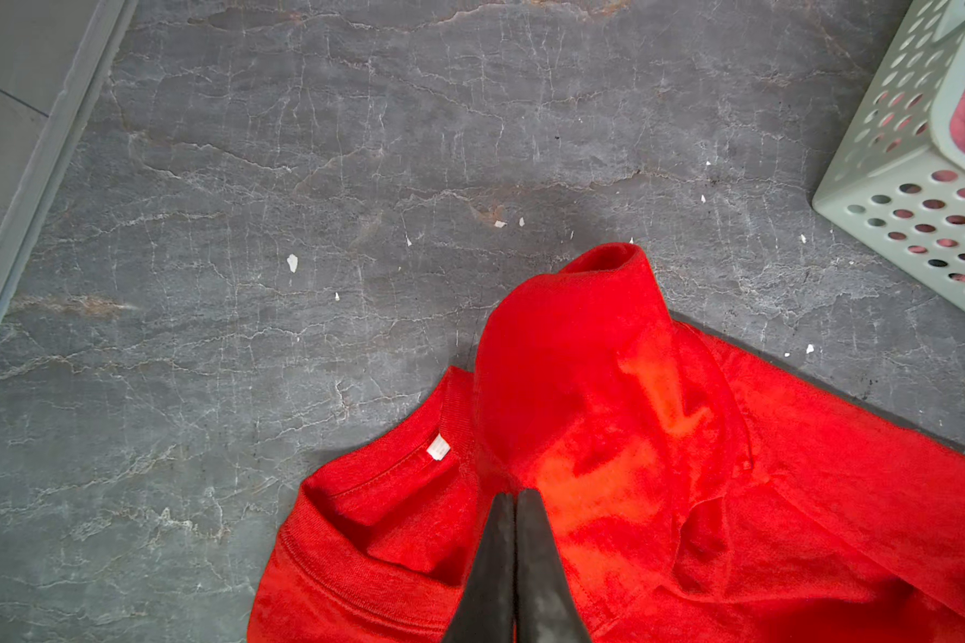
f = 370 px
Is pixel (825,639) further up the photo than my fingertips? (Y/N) N
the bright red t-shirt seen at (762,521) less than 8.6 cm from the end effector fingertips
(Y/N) N
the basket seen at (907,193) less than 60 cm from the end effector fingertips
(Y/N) Y
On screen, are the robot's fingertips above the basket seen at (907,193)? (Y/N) N
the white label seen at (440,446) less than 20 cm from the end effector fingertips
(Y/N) Y
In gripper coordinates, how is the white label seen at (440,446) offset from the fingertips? 4.2 cm to the left; 7.0 cm down; 9.2 cm forward
